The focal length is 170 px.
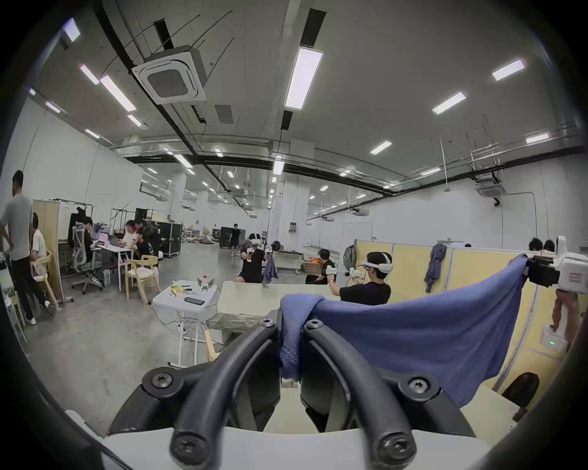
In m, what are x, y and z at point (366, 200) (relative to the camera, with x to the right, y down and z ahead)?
(3.907, -1.911, 8.821)

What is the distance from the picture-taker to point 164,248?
193.92 inches

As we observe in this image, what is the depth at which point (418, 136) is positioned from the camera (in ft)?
14.620

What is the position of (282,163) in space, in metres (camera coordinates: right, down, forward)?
(-0.341, -2.128, 4.865)

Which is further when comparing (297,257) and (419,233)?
(419,233)

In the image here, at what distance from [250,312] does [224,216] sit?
6.821 m

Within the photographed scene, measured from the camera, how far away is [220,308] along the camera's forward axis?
62.05 inches

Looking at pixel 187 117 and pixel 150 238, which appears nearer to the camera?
pixel 150 238

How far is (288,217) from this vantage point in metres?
6.386

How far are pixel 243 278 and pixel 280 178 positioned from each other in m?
4.948

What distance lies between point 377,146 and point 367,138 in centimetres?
66.3

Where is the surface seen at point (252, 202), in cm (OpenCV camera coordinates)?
(-194.5, -155.0, 792.0)

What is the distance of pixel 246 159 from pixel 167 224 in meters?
3.583

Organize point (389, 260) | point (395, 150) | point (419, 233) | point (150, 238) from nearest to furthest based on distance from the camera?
point (389, 260) < point (150, 238) < point (395, 150) < point (419, 233)

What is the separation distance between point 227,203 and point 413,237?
30.885 feet

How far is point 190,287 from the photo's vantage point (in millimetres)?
1373

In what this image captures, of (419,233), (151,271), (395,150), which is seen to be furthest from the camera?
(419,233)

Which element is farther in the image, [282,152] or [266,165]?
[282,152]

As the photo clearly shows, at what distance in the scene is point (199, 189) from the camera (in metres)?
7.111

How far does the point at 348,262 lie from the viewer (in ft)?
9.947

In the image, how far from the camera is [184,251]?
6.472 metres

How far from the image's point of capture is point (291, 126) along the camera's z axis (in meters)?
5.583

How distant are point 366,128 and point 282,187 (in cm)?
375.7
